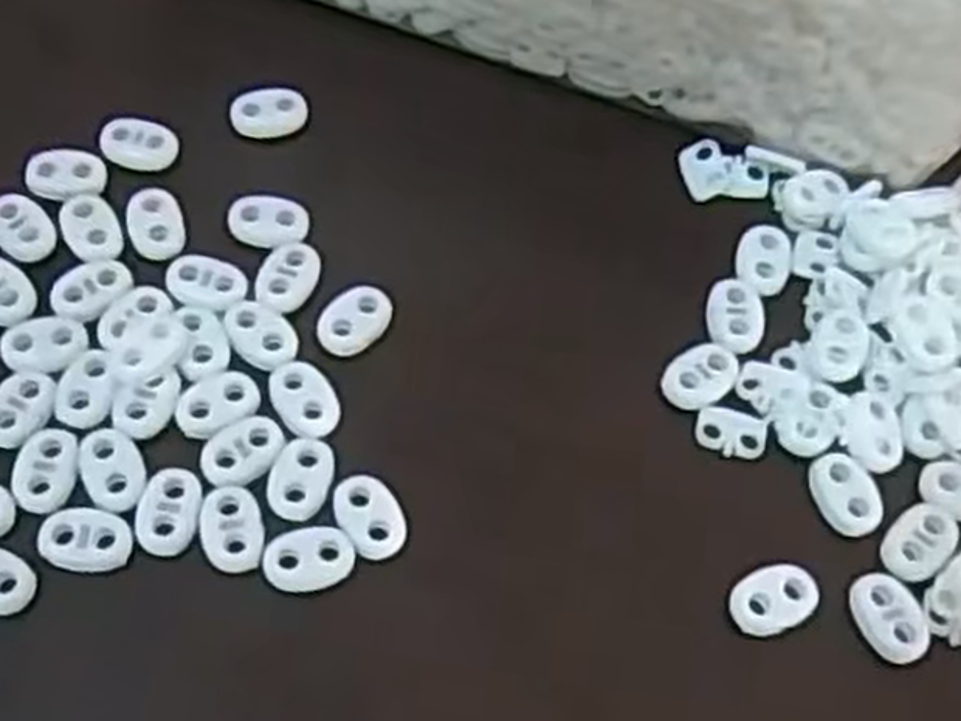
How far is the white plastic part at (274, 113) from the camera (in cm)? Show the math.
Edge pixels: (228, 113), (310, 113)
Real size ≈ 2.4 cm
Apparent size = 310 − 228 = 82 px
Focal length ≈ 1230 px
Depth = focal length × real size ÷ apparent size = 1230 × 2.4 ÷ 82 = 36.0 cm
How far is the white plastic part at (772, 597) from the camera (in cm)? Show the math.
Edge pixels: (726, 602), (819, 602)
Real size ≈ 2.3 cm
Apparent size = 819 − 726 = 93 px
Depth = focal length × real size ÷ apparent size = 1230 × 2.3 ÷ 93 = 30.4 cm
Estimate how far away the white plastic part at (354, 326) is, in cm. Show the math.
Edge pixels: (322, 349), (385, 293)
Real size ≈ 2.3 cm
Apparent size = √((385 − 322)² + (349 − 293)²) = 84 px
Depth = focal length × real size ÷ apparent size = 1230 × 2.3 ÷ 84 = 33.7 cm
